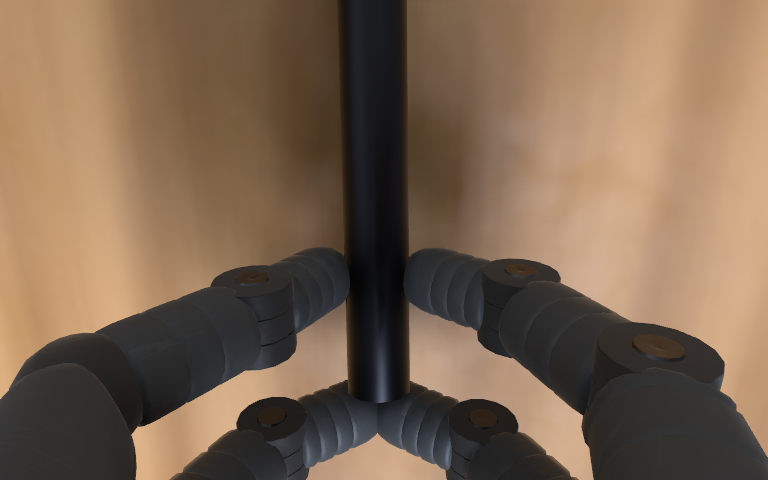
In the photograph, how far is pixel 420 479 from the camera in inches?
7.47

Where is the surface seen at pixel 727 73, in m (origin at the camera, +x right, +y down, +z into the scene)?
(0.095, -0.046, 0.142)

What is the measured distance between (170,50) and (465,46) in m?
0.081

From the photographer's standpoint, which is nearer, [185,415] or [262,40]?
[262,40]

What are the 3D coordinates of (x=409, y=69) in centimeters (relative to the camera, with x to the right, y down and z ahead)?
(0.7, -4.7, 14.2)

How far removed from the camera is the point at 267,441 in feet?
0.369

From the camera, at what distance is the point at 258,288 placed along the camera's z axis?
10.0cm

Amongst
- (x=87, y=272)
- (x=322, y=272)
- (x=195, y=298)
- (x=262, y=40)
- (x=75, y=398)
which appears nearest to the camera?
(x=75, y=398)

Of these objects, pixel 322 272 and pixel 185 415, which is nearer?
pixel 322 272

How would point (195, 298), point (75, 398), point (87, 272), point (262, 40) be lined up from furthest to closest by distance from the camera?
point (87, 272)
point (262, 40)
point (195, 298)
point (75, 398)

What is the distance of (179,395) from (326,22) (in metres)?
0.101

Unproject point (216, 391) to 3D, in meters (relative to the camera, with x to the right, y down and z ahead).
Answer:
(-0.058, 0.052, 0.178)

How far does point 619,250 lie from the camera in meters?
0.160

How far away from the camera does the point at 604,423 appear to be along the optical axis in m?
0.069

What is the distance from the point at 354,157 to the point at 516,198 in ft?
0.201

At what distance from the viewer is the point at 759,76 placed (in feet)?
0.467

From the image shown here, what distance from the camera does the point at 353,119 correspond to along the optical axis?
0.113 m

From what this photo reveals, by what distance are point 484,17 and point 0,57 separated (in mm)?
133

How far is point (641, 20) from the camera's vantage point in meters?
0.138

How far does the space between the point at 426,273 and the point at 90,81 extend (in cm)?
10.9

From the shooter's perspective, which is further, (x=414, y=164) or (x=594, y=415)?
(x=414, y=164)

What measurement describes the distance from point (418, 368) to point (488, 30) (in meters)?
0.107

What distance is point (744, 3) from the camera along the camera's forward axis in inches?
5.36
